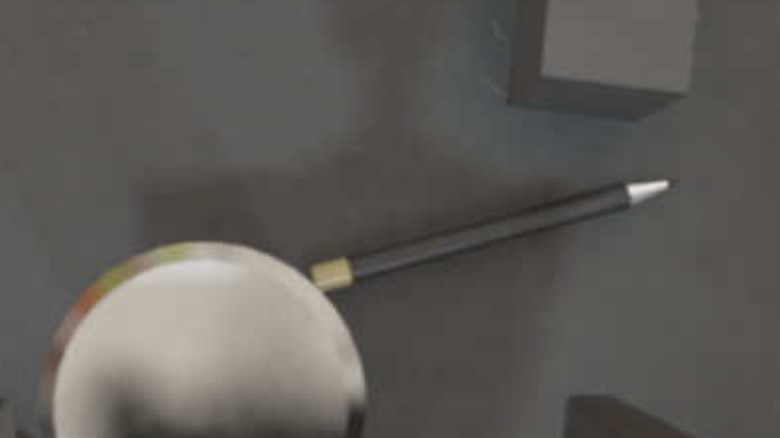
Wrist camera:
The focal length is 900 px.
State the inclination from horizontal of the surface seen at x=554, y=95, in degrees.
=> around 90°
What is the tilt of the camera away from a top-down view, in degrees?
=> around 10°
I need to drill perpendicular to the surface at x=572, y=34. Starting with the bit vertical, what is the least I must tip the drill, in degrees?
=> around 0°
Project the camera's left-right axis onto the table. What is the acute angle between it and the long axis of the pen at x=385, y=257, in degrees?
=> around 16°
